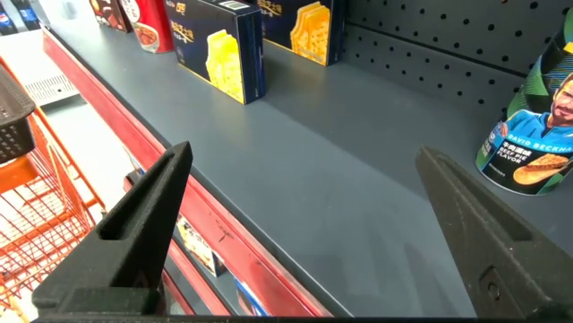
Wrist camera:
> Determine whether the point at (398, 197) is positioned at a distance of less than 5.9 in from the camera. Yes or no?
no
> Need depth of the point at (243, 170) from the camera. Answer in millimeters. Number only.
287
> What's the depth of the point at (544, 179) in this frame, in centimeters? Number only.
25.5
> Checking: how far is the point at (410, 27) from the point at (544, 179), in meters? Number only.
0.222
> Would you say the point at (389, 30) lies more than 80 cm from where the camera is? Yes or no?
no
